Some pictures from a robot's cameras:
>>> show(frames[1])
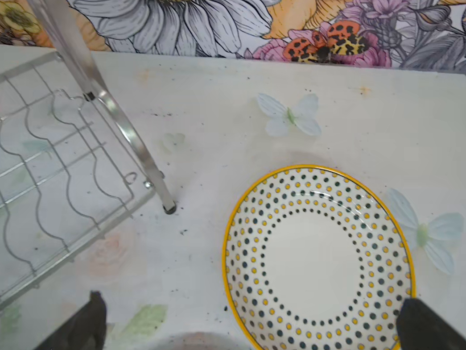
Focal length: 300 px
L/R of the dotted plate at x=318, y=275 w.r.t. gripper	right
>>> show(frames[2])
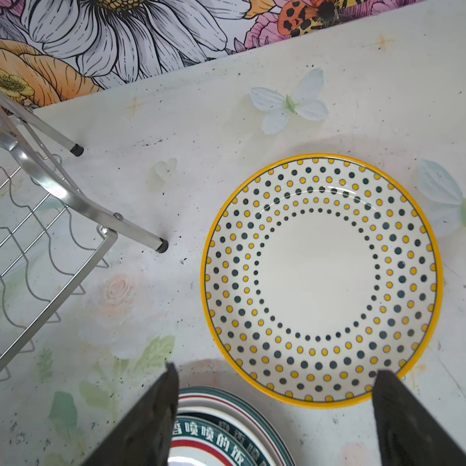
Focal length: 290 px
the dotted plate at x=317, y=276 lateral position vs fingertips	3.9 cm to the right
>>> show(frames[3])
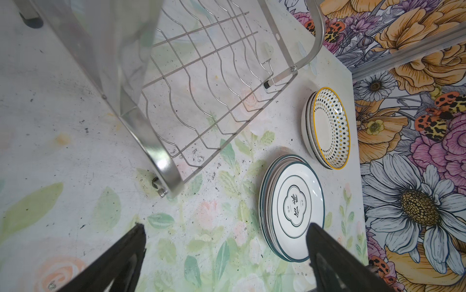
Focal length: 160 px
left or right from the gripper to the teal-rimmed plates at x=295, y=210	right
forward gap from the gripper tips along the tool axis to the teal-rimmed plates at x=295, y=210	19.0 cm
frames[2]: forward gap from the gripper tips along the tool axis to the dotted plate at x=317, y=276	17.2 cm
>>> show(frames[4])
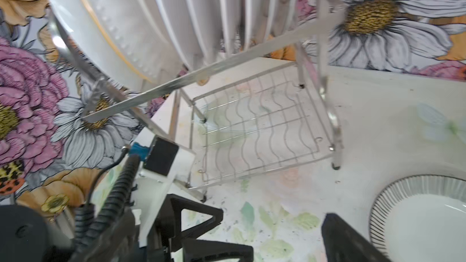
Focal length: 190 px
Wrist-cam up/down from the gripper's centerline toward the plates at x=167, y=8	up
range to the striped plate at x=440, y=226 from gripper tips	41.1 cm
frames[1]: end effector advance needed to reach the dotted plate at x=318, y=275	18.2 cm
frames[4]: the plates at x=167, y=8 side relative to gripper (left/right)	left
